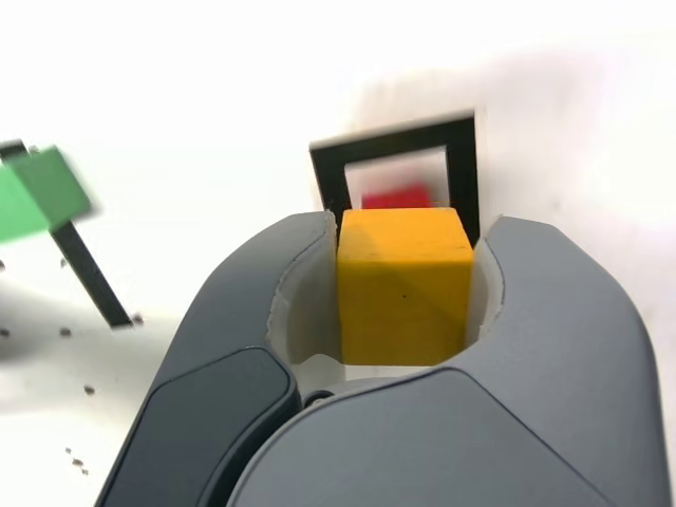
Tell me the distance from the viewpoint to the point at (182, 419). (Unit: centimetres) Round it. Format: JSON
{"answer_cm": 7}
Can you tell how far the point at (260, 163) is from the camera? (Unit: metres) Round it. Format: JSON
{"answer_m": 0.25}
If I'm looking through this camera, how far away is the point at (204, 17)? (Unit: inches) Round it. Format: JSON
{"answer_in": 8}
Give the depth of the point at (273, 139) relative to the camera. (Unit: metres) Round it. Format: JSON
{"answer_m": 0.25}
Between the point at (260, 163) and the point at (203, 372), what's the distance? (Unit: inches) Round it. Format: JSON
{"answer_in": 8}
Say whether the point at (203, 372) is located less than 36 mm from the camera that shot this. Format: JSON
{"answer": false}
